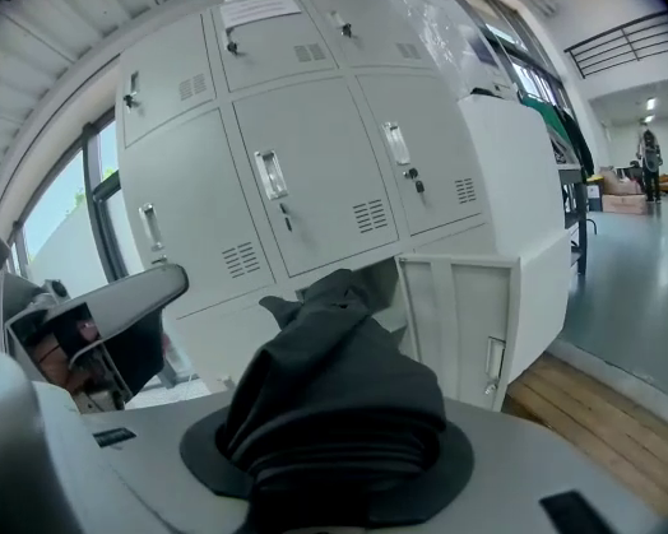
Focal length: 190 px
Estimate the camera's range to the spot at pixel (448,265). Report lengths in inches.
I'd say 12.1 in.
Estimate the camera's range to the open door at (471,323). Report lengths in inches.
I'd say 12.0 in.
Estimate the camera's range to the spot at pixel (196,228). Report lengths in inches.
I'd say 13.5 in.
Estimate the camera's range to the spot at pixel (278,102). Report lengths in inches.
I'd say 13.2 in.
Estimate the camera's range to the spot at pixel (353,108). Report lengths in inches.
I'd say 14.3 in.
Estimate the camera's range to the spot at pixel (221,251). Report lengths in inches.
I'd say 14.1 in.
